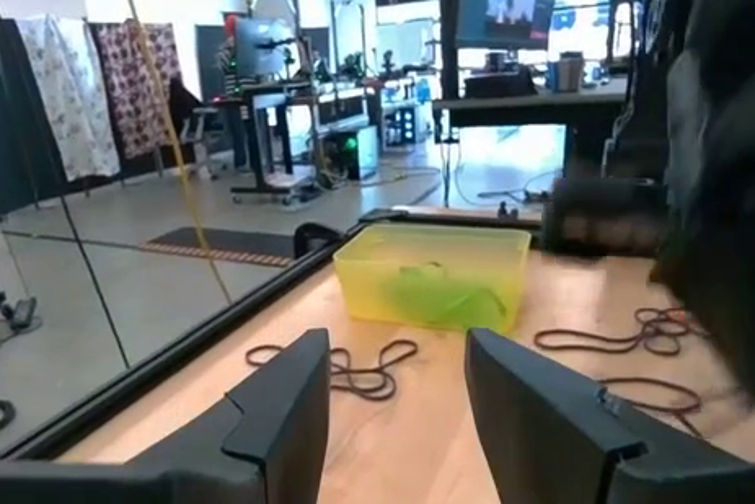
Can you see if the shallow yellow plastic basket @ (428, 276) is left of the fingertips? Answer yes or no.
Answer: No
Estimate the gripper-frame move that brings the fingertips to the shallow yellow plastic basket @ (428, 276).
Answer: 0.062 metres right / 0.122 metres down / 0.370 metres forward
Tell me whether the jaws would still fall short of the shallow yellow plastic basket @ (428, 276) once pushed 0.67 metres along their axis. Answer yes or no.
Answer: No
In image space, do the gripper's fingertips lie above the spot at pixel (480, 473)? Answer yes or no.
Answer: Yes
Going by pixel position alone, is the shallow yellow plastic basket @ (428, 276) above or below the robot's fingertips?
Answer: Above
